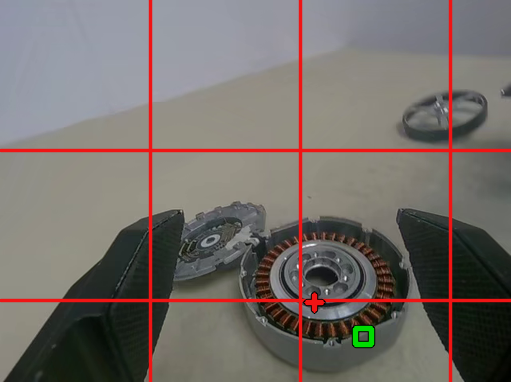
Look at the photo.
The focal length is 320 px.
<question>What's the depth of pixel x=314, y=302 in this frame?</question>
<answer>Around 0.153m.</answer>
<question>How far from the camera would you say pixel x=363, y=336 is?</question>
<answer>Around 0.133m.</answer>
